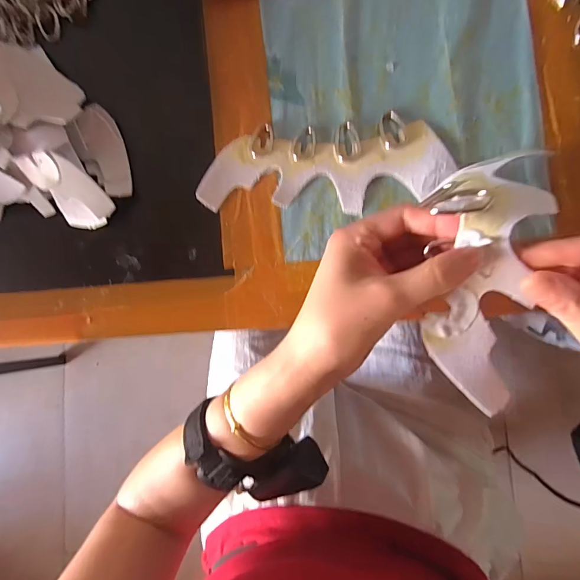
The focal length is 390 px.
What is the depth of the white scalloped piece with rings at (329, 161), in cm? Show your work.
Endpoints: (195, 194), (455, 164)
Physical size ≈ 21.0 cm
Size in pixels = √((455 - 195)² + (194 - 164)²) = 262 px
Depth = focal length · physical size / size in pixels = 390 · 21.0 / 262 = 31.3 cm
